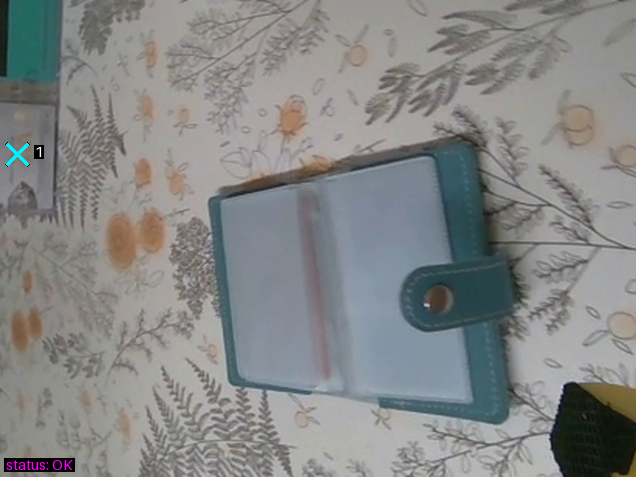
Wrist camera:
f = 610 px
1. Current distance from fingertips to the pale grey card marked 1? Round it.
44 cm
